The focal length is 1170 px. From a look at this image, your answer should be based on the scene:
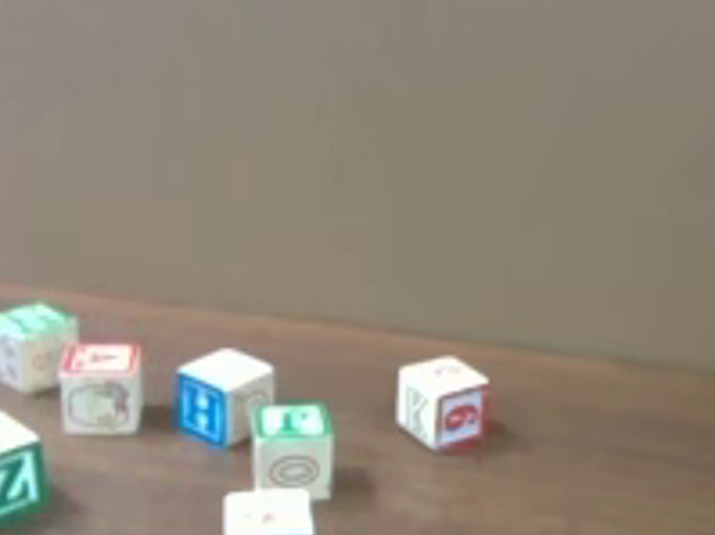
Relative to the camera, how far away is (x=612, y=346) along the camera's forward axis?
2.020ft

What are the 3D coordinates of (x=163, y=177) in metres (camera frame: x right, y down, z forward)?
(-0.096, -0.045, 0.644)

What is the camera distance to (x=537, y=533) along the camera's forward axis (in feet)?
1.482

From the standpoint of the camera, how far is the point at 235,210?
641 mm

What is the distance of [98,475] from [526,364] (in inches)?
8.66

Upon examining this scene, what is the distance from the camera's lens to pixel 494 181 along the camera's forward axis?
0.600 m

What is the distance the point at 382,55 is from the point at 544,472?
0.224 metres

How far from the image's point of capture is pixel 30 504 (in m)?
0.470

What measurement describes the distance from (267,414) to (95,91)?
23.3cm

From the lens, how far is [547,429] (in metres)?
0.534

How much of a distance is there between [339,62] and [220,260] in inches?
5.07

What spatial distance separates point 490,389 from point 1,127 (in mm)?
289

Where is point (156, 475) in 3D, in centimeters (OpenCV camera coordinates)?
(-7.9, 8.5, 49.1)

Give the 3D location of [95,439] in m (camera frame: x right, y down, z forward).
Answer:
(-0.108, 0.074, 0.521)

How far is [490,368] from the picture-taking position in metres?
0.593

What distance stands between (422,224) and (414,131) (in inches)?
1.93

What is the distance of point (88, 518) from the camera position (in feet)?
1.519

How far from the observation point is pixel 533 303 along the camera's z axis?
2.026 ft
